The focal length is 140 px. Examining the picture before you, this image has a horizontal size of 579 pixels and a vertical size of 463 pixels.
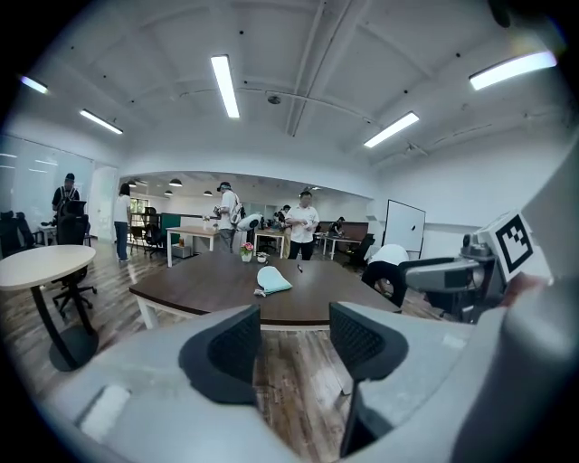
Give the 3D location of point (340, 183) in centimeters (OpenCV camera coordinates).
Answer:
(122.2, -138.6, 332.5)

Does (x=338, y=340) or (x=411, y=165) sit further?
(x=411, y=165)

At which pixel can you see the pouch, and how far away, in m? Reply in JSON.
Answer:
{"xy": [272, 281], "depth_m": 0.656}

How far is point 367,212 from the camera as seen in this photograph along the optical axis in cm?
379.7

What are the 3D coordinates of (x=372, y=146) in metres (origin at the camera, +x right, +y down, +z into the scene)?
(1.526, -1.758, 2.158)

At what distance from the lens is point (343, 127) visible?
98.30 inches

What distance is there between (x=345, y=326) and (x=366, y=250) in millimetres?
3807

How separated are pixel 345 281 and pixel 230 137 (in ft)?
12.574

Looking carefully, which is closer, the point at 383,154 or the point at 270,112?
the point at 270,112

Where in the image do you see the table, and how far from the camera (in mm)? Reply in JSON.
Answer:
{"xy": [209, 285], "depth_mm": 545}

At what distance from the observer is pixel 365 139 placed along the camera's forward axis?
257.4 cm

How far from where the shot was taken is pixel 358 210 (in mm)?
4254

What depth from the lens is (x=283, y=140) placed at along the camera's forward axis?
297.9 cm

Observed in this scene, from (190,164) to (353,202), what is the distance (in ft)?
16.587

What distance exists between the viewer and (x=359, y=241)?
3.981 meters

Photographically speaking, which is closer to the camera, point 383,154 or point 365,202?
point 383,154

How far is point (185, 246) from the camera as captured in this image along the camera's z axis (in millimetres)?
2677

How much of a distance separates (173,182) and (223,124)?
2.653 meters

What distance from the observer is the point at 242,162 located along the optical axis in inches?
114.14
